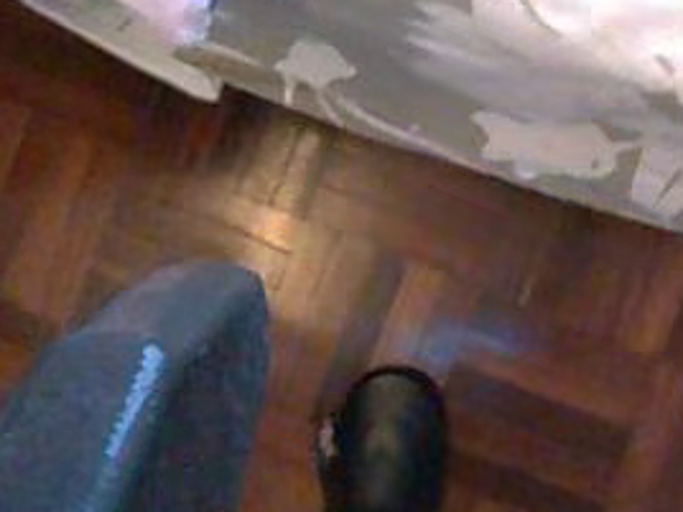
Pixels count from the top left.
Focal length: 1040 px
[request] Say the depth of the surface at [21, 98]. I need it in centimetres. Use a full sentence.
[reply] Measured from the camera, the surface at [21, 98] is 74.5 cm away.
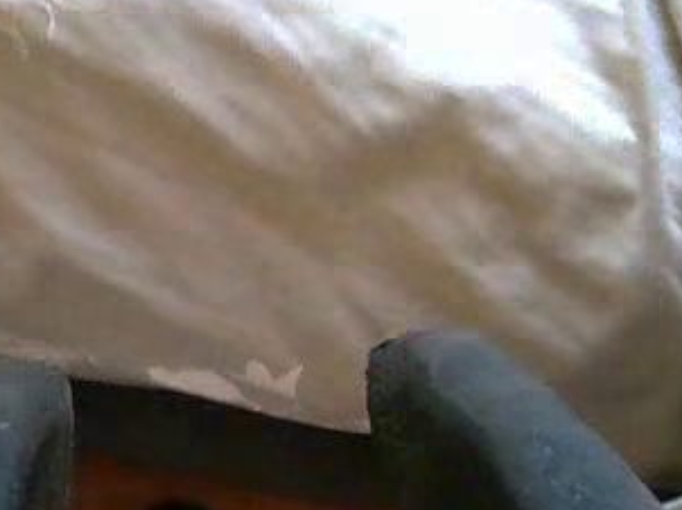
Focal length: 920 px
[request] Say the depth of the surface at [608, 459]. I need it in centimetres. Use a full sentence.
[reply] Measured from the camera, the surface at [608, 459] is 7.5 cm away.
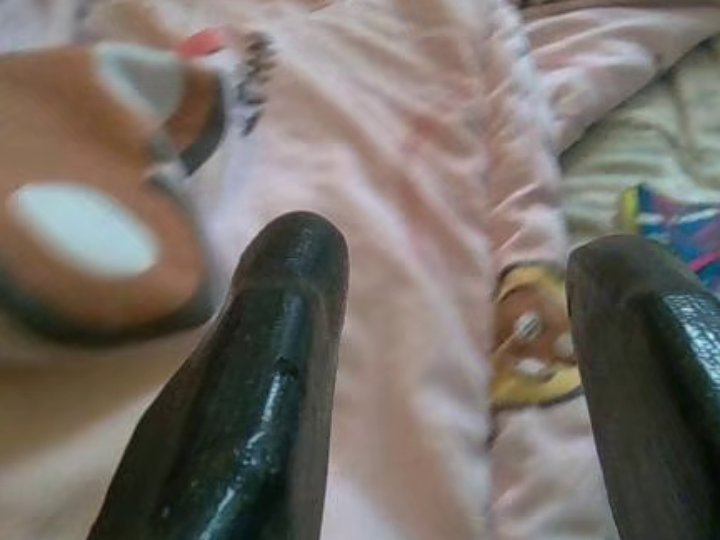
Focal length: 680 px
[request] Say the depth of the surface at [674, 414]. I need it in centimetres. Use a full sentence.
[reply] Measured from the camera, the surface at [674, 414] is 6.3 cm away.
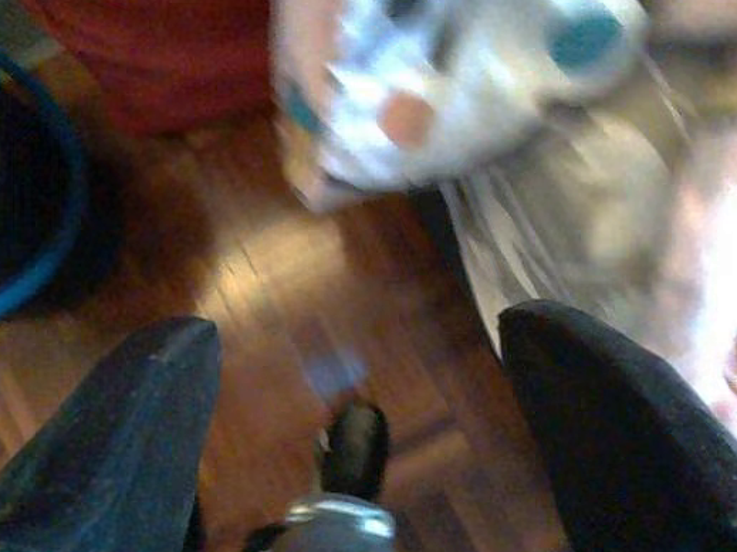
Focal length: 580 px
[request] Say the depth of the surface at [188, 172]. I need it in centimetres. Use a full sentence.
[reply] Measured from the camera, the surface at [188, 172] is 70.0 cm away.
